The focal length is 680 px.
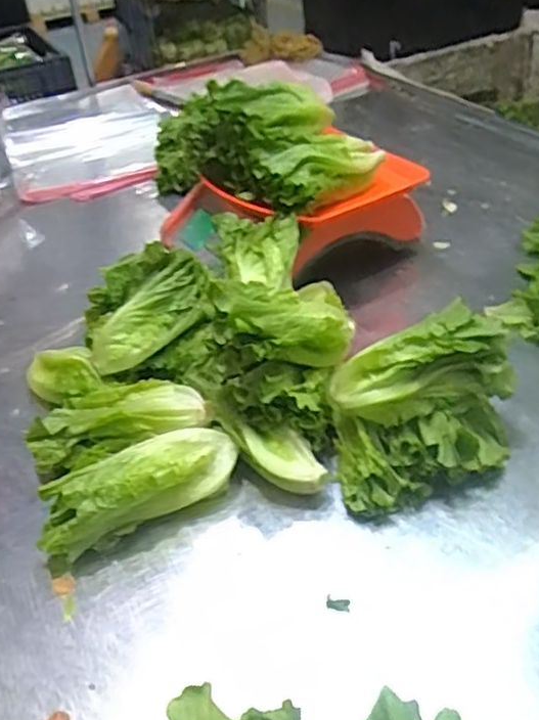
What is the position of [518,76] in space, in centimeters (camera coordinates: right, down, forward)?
(88.4, -100.9, 242.9)

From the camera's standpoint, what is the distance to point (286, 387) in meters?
0.62

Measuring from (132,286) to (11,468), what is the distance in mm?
231

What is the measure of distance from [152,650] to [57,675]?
7.0 cm

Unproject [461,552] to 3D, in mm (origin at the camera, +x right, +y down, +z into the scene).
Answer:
(162, 163, 570)

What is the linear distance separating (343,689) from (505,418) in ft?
1.08

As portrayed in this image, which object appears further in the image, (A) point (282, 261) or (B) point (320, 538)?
(A) point (282, 261)

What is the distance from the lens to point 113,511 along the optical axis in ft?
1.87

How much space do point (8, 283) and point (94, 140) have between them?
13.85 inches

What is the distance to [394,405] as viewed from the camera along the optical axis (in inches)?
24.22

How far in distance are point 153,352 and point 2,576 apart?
26.7 cm

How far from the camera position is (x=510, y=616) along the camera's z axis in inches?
20.50

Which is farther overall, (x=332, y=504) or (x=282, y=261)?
(x=282, y=261)

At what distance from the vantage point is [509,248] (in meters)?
0.98

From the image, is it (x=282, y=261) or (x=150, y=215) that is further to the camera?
(x=150, y=215)

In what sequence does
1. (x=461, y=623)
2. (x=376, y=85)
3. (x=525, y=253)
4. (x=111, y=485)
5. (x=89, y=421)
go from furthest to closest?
(x=376, y=85)
(x=525, y=253)
(x=89, y=421)
(x=111, y=485)
(x=461, y=623)

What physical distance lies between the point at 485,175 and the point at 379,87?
1.565 feet

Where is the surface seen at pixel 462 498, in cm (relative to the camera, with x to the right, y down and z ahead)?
(17.6, 12.6, 61.6)

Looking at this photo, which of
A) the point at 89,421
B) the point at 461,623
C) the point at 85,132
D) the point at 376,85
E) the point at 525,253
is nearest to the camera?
the point at 461,623

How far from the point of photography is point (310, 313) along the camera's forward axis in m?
0.67

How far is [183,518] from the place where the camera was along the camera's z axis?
0.62 meters

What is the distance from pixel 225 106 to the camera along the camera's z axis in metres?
0.83

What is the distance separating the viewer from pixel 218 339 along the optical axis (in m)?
0.62
